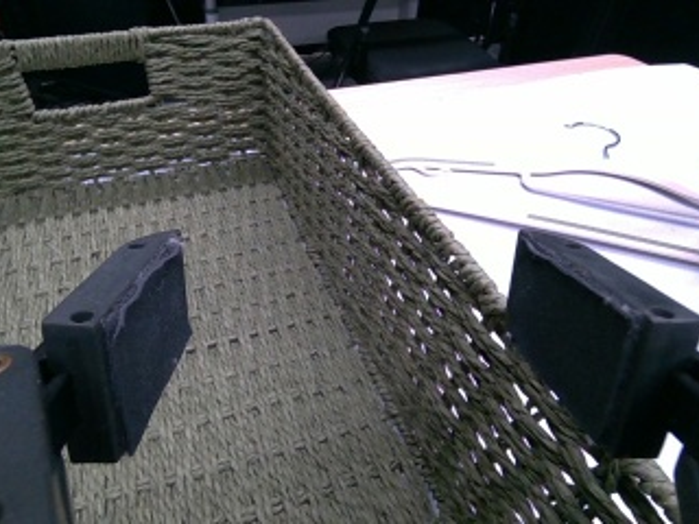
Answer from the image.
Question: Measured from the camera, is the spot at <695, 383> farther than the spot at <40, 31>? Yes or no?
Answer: no

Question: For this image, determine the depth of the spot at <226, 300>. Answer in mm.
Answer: 292

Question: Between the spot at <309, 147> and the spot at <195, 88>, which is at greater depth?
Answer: spot at <195, 88>

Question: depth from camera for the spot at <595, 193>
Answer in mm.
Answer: 428

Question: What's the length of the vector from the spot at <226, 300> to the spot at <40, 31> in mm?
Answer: 1688

